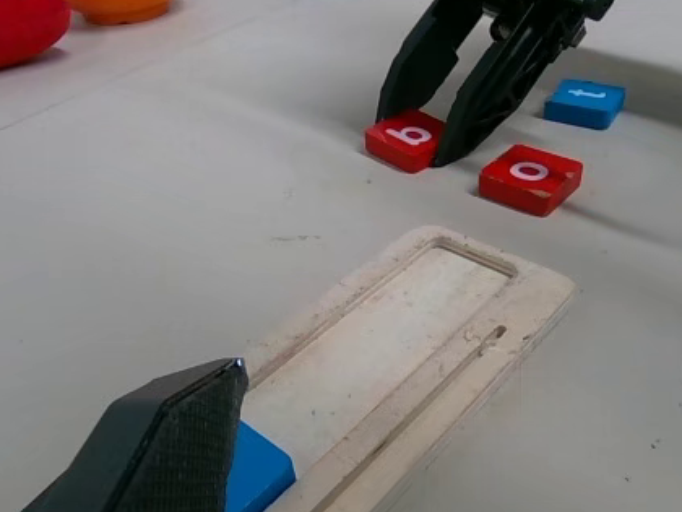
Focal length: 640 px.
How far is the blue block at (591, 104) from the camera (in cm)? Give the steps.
Actual size ≈ 3.1 cm
Opposite edges: (551, 98), (620, 110)
Size in pixels = √((620 − 551)² + (110 − 98)²) = 70 px
Depth = focal length × actual size / size in pixels = 640 × 3.1 / 70 = 28.3 cm
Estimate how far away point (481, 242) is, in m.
0.217
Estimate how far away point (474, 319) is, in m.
0.189
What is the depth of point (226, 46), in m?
0.367
